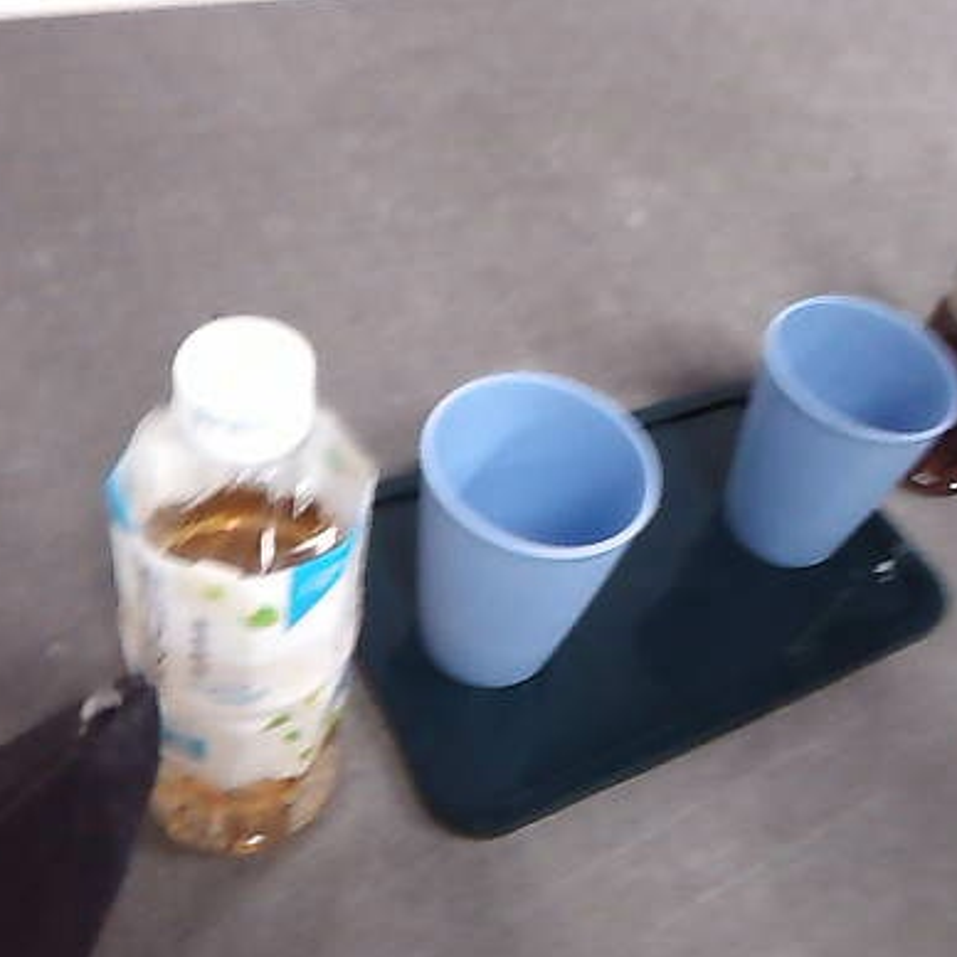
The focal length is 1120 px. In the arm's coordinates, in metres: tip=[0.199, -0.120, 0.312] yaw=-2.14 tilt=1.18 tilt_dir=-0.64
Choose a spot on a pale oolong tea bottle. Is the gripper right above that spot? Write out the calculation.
Pale oolong tea bottle: at (245, 580)
Spot straight below the gripper: below the picture
Gap right in the picture ~ -0.058 m
Gap up in the picture ~ 0.100 m
Picture right, in the arm's axes = (cos(yaw), sin(yaw)) = (cos(-2.14), sin(-2.14)) = (-0.539, -0.842)
Picture up, in the arm's axes = (-sin(yaw), cos(yaw)) = (0.842, -0.539)
Move = gap right * picture right + gap up * picture up = -0.058 * (-0.539, -0.842) + 0.100 * (0.842, -0.539) = (0.115, -0.005) m
Goal = tip + move = (0.199, -0.120) + (0.115, -0.005) = (0.314, -0.125) m
Distance to move = sqrt(0.115**2 + (-0.005)**2) = 0.115 m
Lined up (within 0.02 m)? 0.115 >= 0.02, so no
